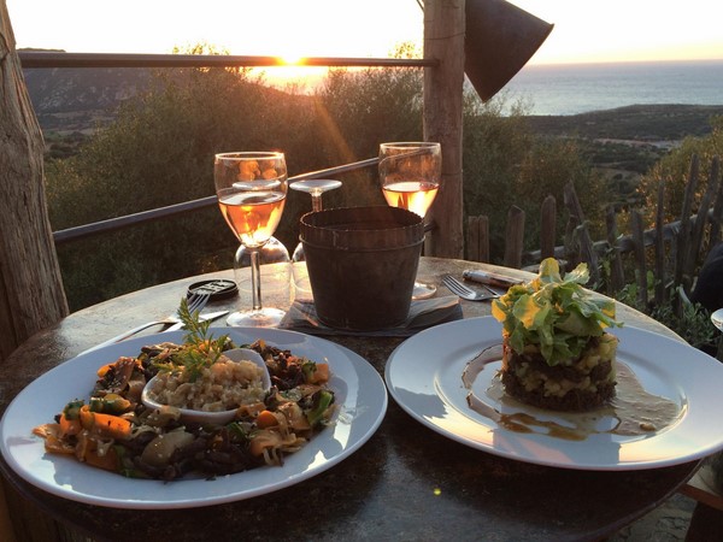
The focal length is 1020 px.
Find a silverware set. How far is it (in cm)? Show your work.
Position in the image: (170, 319)
Endpoints: (81, 352), (228, 311)
Span in the image = sqrt((228 - 81)^2 + (352 - 311)^2) = 153 px
Actual span: about 15.0 cm
Depth = focal length * actual span / span in the image = 1020 * 15.0 / 153 = 100.0 cm
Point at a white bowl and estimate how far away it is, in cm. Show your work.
Position in the image: (219, 413)
Endpoints: (148, 407), (265, 366)
Span in the image = sqrt((265 - 148)^2 + (407 - 366)^2) = 124 px
Actual span: about 8.7 cm
Depth = focal length * actual span / span in the image = 1020 * 8.7 / 124 = 71.6 cm
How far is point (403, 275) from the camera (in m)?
0.885
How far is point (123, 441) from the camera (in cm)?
69.2
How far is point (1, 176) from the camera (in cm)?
102.0
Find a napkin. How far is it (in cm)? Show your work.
Position in the image: (405, 329)
Endpoints: (280, 324), (460, 314)
Span in the image = sqrt((460 - 280)^2 + (324 - 314)^2) = 180 px
Actual span: about 16.4 cm
Depth = focal length * actual span / span in the image = 1020 * 16.4 / 180 = 92.9 cm
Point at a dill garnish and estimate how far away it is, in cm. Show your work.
Position in the image: (195, 346)
Endpoints: (189, 380), (198, 313)
Span in the image = sqrt((198 - 189)^2 + (380 - 313)^2) = 68 px
Actual span: about 5.1 cm
Depth = focal length * actual span / span in the image = 1020 * 5.1 / 68 = 76.5 cm
